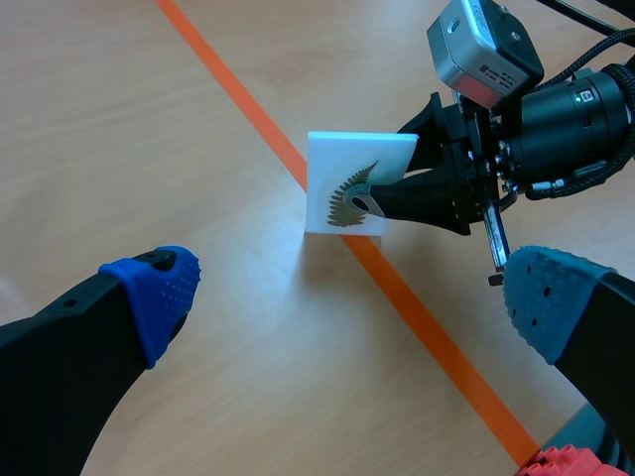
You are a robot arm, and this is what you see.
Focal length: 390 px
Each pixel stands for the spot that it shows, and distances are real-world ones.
Between point (562, 109) and point (200, 18), the distance is 38.8 centimeters.
In this image, the depth of point (200, 18) is roughly 42.5 centimeters.
The actual distance between point (456, 459) and point (199, 114) is close to 33.7 centimeters.
Point (562, 109) is at a depth of 19.5 centimeters.
The image puts point (287, 116) at a depth of 36.3 centimeters.
Judging by eye, point (185, 32) is 41.1 centimeters from the camera.
The distance between the lens and point (456, 459) is 23.5 centimeters.
